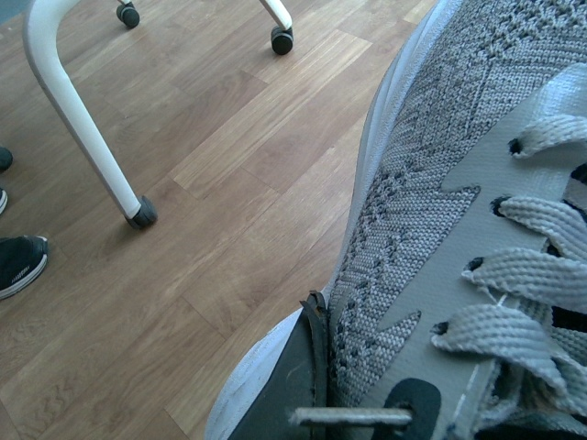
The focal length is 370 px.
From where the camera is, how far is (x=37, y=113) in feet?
3.018

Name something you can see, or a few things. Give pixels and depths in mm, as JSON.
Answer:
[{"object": "grey knit sneaker", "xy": [414, 210], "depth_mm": 80}, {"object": "black shoe", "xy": [19, 261], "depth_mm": 647}, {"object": "white chair leg", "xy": [77, 119], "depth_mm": 488}]

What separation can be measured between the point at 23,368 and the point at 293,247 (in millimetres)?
483

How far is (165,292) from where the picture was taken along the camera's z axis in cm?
61.9

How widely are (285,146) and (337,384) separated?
2.250 ft

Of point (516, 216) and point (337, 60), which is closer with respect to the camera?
point (516, 216)

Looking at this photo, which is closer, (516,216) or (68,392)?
(516,216)

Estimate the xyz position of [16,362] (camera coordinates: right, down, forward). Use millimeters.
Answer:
(-455, 226, 598)

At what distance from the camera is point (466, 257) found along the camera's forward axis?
0.228 feet

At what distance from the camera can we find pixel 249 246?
640mm

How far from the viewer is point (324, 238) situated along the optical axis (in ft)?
2.060

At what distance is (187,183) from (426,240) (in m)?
0.697

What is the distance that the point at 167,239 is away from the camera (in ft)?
2.199

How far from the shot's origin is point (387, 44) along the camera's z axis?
2.776ft

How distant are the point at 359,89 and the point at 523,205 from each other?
0.774m

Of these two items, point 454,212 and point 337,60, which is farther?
point 337,60

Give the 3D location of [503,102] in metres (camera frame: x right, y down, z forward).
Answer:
(0.047, -0.027, 0.081)

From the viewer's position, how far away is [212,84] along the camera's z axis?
2.838 ft
